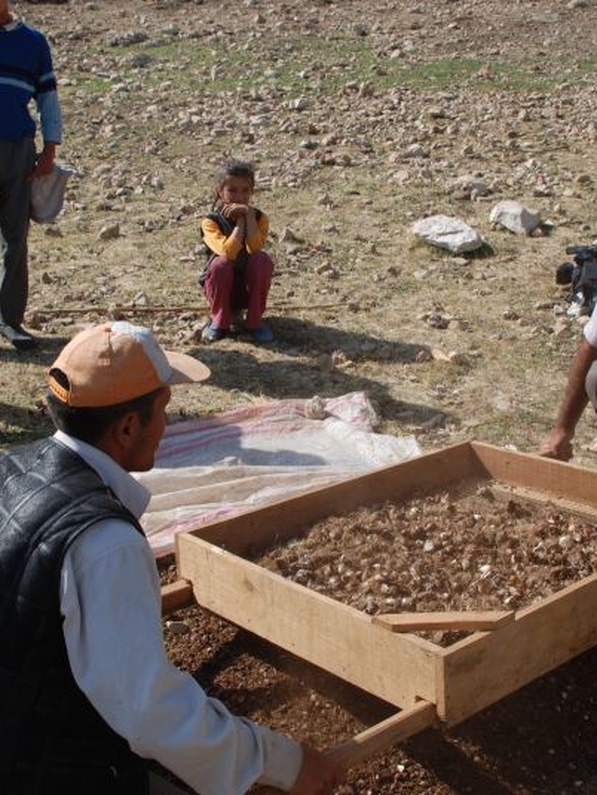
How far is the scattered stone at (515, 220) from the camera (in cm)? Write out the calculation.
Opposite edges: (491, 208), (539, 228)
Real size ≈ 34.7 cm
Size in pixels = √((539 - 491)² + (228 - 208)²) = 52 px
Focal length ≈ 1220 px
Distance from the camera = focal length · real size / size in pixels = 1220 · 34.7 / 52 = 814.1 cm
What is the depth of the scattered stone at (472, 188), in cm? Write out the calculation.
Opposite edges: (448, 187), (491, 188)
Real size ≈ 31.6 cm
Size in pixels = √((491 - 448)² + (188 - 187)²) = 43 px
Distance from the camera = focal length · real size / size in pixels = 1220 · 31.6 / 43 = 896.6 cm
